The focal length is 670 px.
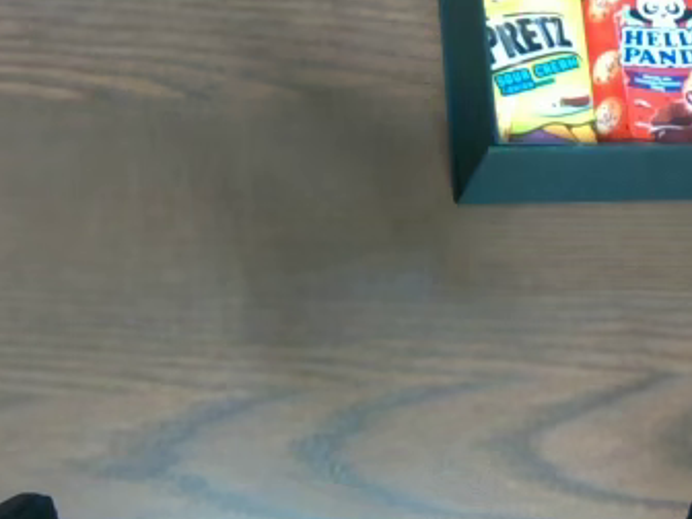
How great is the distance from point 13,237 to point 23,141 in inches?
2.38

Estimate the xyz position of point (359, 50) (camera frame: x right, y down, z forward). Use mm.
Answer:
(9, -133, 433)

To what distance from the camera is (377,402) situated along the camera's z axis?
0.371m

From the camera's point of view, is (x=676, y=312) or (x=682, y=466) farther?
(x=676, y=312)

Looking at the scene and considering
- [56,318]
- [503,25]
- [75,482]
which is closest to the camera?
[75,482]

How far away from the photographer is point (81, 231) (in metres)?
0.392

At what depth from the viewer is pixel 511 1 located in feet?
1.339

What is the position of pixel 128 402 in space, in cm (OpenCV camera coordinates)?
(-11.9, 7.9, 36.5)

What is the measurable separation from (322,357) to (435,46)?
0.213 m

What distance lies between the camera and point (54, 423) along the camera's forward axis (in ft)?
1.183

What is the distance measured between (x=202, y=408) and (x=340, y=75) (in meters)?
0.220

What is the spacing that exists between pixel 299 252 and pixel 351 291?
0.038 meters

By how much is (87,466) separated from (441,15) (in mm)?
346

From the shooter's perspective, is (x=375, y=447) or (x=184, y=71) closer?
(x=375, y=447)

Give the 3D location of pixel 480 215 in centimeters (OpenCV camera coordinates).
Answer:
(8.2, -2.6, 40.5)

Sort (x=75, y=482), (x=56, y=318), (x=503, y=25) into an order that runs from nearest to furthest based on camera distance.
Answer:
(x=75, y=482)
(x=56, y=318)
(x=503, y=25)

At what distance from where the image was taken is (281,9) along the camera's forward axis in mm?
438

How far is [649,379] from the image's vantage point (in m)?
0.381

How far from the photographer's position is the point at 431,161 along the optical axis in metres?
0.413

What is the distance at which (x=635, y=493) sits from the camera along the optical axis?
362mm

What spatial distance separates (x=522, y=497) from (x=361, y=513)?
0.089 m

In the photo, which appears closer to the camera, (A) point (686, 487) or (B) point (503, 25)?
(A) point (686, 487)

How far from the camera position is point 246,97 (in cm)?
42.0
